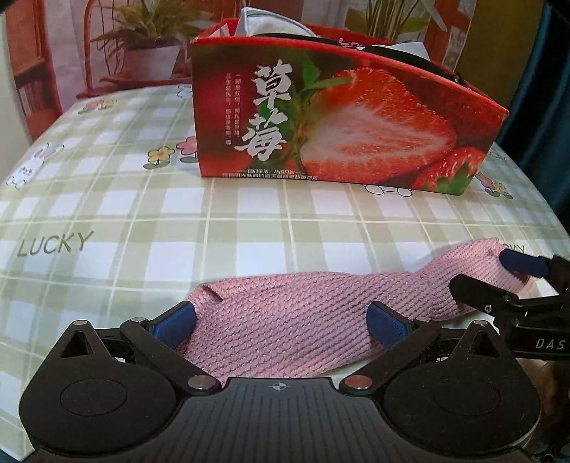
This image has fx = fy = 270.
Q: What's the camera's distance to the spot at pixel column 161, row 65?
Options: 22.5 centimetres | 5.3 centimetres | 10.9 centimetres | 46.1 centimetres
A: 46.1 centimetres
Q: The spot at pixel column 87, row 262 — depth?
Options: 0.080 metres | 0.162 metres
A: 0.162 metres
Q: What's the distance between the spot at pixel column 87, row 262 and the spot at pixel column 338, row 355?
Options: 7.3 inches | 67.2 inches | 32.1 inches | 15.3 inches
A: 7.3 inches
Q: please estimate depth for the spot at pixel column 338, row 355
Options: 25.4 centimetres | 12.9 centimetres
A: 12.9 centimetres
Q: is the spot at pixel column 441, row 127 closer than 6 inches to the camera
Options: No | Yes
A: No
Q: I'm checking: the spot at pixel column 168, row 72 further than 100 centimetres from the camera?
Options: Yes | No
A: No
